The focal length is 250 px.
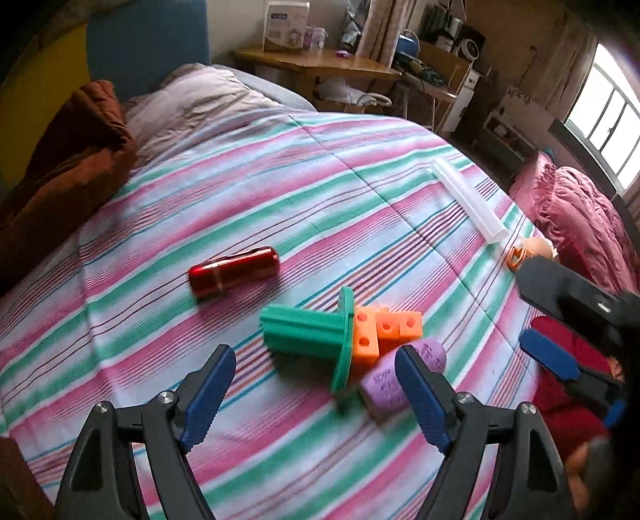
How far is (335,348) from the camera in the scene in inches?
5.82

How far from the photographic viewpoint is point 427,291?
0.216 meters

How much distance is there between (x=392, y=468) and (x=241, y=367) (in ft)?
0.444

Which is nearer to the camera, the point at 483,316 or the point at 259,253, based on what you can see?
the point at 259,253

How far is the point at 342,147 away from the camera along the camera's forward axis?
309 mm

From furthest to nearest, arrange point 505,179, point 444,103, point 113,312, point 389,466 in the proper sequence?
1. point 505,179
2. point 444,103
3. point 113,312
4. point 389,466

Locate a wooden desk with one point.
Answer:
(316, 64)

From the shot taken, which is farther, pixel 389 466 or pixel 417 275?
pixel 417 275

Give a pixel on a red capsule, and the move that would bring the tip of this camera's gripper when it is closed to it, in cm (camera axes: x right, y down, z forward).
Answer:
[234, 272], offset (-5.8, -4.0, 4.3)

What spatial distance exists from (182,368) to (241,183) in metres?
0.193

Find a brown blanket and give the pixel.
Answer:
(72, 160)

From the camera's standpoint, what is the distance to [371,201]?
263 mm

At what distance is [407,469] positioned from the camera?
0.134m

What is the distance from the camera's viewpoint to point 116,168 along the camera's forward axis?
0.547ft

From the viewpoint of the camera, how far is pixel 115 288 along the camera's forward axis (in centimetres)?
16.5

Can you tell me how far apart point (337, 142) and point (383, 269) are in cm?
21.0

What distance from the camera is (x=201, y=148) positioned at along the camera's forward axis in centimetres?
27.4

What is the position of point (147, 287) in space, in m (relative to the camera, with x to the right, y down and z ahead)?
(-0.141, 0.006, 0.173)

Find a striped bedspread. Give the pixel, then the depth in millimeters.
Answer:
[280,168], 264 millimeters

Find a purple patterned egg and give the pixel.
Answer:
(394,380)

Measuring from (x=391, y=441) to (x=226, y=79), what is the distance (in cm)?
61.2

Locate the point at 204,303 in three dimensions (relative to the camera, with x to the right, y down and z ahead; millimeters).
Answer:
(-86, 18, 178)
